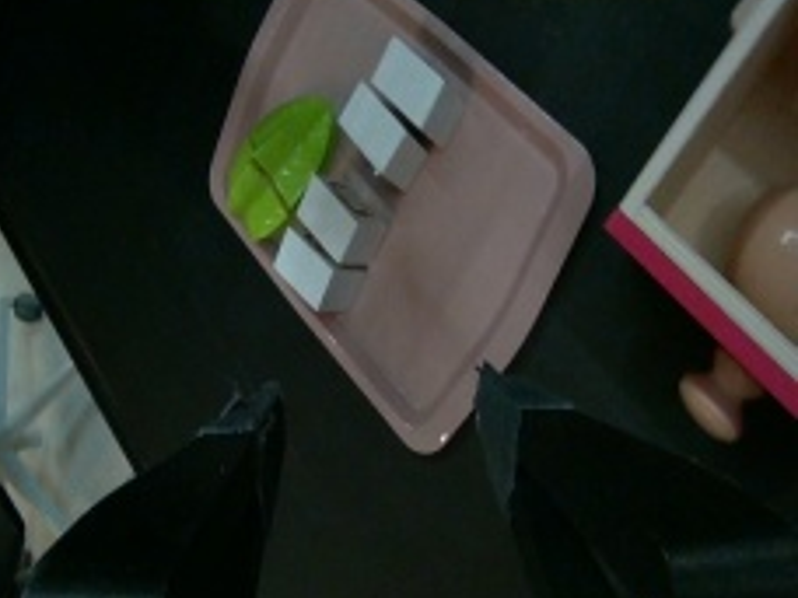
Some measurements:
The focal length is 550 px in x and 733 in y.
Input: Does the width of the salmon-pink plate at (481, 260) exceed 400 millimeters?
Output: no
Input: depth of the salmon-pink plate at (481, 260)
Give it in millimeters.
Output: 324
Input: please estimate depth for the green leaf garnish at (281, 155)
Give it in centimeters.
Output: 36.1
